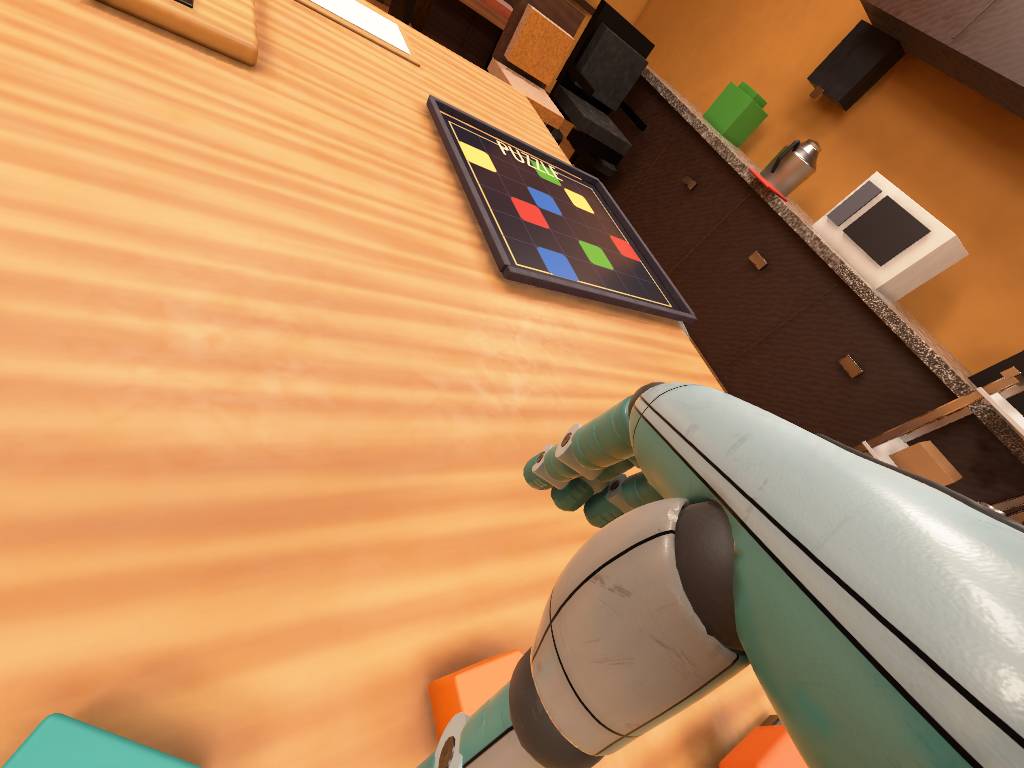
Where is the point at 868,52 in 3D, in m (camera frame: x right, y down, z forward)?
(2.446, -2.275, 2.922)

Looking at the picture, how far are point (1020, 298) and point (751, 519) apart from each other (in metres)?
3.830

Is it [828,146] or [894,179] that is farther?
[828,146]

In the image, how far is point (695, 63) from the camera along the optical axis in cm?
420.2

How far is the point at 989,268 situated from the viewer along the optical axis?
101.88 inches

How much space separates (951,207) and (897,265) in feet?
3.031

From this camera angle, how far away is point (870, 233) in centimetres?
243.6

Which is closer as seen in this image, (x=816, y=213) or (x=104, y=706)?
(x=104, y=706)

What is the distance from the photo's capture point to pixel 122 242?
1.302ft

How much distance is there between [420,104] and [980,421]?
107.07 inches

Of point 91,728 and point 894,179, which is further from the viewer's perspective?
point 894,179

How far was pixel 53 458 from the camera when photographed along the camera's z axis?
28.2cm

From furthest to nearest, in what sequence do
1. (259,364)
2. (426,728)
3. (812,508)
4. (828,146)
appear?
(828,146) → (259,364) → (426,728) → (812,508)

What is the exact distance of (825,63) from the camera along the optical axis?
3122 mm

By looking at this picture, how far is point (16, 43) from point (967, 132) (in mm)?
4254

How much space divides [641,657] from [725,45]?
17.743 ft

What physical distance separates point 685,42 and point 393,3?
2.849 m

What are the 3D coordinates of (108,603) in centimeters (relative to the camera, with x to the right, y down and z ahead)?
(-24.3, 13.2, 25.7)

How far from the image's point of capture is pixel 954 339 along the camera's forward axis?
2.693 meters

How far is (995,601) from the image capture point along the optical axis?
0.046 m

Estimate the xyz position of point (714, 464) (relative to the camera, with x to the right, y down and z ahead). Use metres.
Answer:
(0.042, 0.017, 0.088)

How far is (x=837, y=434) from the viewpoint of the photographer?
7.922 feet

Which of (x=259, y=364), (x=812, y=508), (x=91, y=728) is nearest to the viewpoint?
(x=812, y=508)
